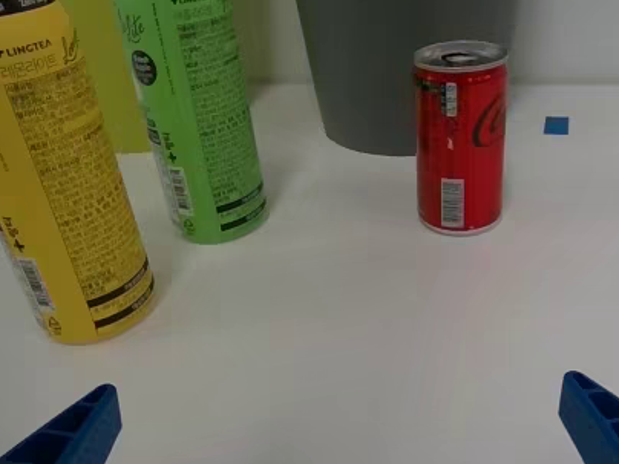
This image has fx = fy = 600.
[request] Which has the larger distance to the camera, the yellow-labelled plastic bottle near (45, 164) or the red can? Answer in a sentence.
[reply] The red can is the farther one.
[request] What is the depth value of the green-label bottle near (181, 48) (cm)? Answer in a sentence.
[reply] It's 32 centimetres away.
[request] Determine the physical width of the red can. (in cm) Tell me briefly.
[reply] Probably around 5 centimetres.
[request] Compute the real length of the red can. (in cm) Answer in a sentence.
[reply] It comes to about 11 centimetres.
